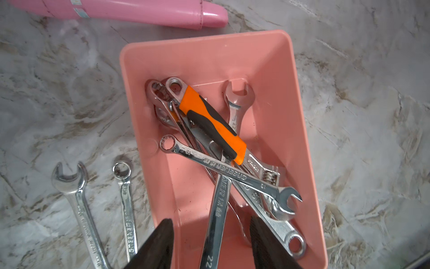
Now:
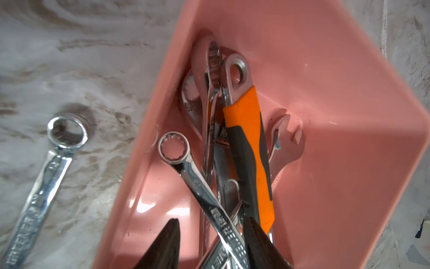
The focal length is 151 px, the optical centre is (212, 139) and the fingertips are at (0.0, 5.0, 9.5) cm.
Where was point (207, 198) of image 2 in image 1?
[198, 156]
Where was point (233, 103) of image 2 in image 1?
[180, 102]
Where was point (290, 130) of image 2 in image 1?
[240, 89]
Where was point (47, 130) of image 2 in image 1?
[113, 175]
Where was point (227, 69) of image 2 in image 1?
[168, 88]
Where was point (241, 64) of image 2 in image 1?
[174, 81]
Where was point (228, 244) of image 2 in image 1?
[224, 173]
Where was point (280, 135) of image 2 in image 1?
[230, 97]
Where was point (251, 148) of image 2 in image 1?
[204, 116]
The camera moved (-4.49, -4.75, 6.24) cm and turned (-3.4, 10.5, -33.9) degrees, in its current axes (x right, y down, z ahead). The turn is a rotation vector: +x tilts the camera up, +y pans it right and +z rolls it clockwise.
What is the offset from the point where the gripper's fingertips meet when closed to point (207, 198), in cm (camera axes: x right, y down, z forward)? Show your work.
Match in image 1: (198, 156)
Lens distortion: small
Corrected for the turn = (198, 156) rotated by (3.4, -10.5, 33.9) degrees = (166, 129)
Shift in y = 129 - 198 = -69 px
Pixels from centre = 129 - 139 = -10 px
Depth = (focal length * move down - pixels from centre * move ahead) / shift = (151 * (-4.75) - (-10) * 6.24) / (-69) = (-717.25 - (-62.4)) / (-69) = -654.85 / (-69) = 9.5 cm
Right of the camera ≈ -0.3 cm
Down from the camera ≈ 3.4 cm
Offset = (right, down, depth) - fingertips = (-0.3, 3.4, 9.5) - (0.0, 5.0, 9.5) = (-0.3, -1.6, 0.0) cm
Would the fingertips close on that exact spot? maybe
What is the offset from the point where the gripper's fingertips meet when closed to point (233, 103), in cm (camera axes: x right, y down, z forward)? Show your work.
Match in image 1: (180, 102)
Lens distortion: small
Corrected for the turn = (180, 102) rotated by (3.4, -10.5, 33.9) degrees = (181, 70)
Shift in x = 181 - 233 = -52 px
Pixels from centre = 181 - 212 = -31 px
Depth = (focal length * move right - pixels from centre * move ahead) / shift = (151 * (-4.49) - (-31) * 6.24) / (-52) = (-677.99 - (-193.44)) / (-52) = -484.55 / (-52) = 9.3 cm
Right of the camera = (x - centre x) * depth / focal length = (233 - 212) * 9.3 / 151 = 1.3 cm
Down from the camera = (y - centre y) * depth / focal length = (103 - 139) * 9.3 / 151 = -2.2 cm
Offset = (right, down, depth) - fingertips = (1.3, -2.2, 9.3) - (0.0, 5.0, 9.5) = (1.3, -7.2, -0.2) cm
Would the fingertips close on that exact spot? no
